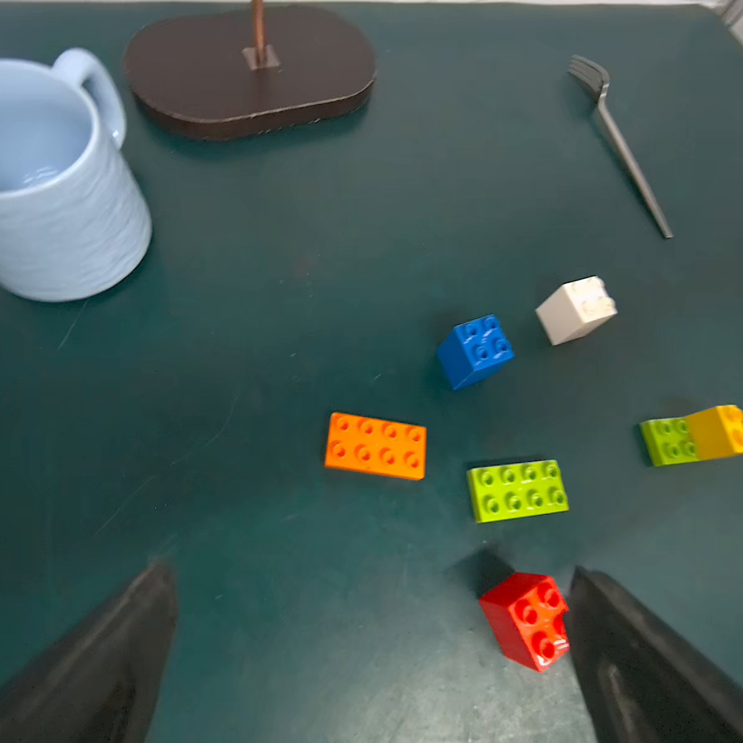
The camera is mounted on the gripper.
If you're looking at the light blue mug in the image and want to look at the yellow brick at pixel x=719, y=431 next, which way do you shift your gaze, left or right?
Right.
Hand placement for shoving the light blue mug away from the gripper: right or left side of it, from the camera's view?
Right.
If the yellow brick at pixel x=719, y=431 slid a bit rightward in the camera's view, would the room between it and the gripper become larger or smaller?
Larger.
